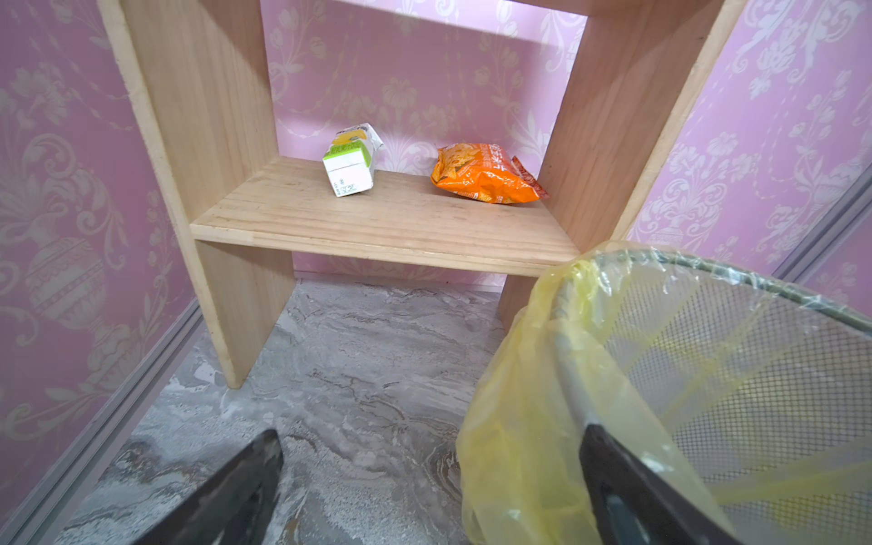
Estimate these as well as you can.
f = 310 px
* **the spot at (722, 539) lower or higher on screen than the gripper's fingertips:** lower
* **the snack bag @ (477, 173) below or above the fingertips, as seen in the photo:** above
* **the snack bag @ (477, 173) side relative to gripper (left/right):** right
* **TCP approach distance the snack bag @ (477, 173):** 31.1 centimetres
